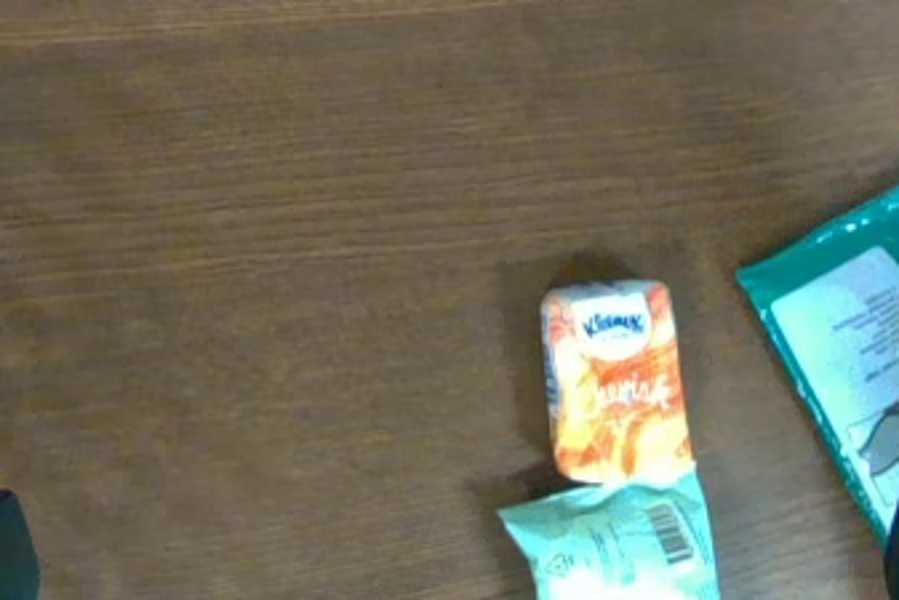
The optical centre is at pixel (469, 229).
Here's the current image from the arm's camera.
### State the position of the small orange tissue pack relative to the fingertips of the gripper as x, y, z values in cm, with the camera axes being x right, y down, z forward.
(5.8, 0.8, 25.2)

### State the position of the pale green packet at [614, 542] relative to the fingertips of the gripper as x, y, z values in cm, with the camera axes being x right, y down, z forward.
(5.8, 8.8, 24.0)

